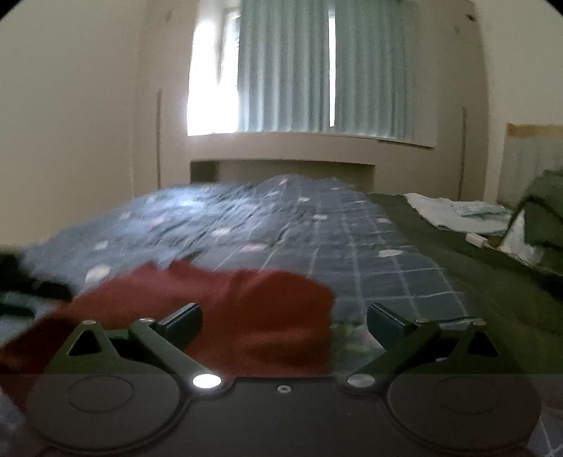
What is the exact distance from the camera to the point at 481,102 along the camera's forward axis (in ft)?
4.811

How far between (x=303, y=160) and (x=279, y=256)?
150.2 centimetres

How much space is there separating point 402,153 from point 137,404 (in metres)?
1.997

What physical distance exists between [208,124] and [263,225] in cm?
191.9

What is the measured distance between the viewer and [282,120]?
210.7 centimetres

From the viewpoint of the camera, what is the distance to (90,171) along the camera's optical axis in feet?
4.517

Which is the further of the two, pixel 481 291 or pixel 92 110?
pixel 92 110

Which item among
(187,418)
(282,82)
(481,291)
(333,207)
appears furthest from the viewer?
(282,82)

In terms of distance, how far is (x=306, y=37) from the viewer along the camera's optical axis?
1.816 meters

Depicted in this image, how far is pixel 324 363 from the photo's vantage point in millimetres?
201

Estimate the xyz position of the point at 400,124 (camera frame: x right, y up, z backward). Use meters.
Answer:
(1.011, 1.042, -2.020)

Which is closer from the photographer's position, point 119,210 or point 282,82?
point 119,210

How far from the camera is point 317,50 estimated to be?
1.860m

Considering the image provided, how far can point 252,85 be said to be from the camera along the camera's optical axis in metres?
2.015

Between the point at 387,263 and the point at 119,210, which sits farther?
the point at 119,210

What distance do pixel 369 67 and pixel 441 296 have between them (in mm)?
2311

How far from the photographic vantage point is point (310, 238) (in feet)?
1.737

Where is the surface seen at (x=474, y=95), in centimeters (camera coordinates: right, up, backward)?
(151.1, 117.5, -145.8)

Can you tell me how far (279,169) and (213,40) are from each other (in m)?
1.417

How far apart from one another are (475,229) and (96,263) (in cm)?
105.7

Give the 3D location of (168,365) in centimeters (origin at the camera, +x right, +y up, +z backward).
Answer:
(-3.3, -3.5, -6.4)

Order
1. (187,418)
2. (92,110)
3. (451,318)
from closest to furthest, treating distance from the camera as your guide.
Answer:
(187,418) < (451,318) < (92,110)

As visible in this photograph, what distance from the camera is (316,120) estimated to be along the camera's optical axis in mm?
2084
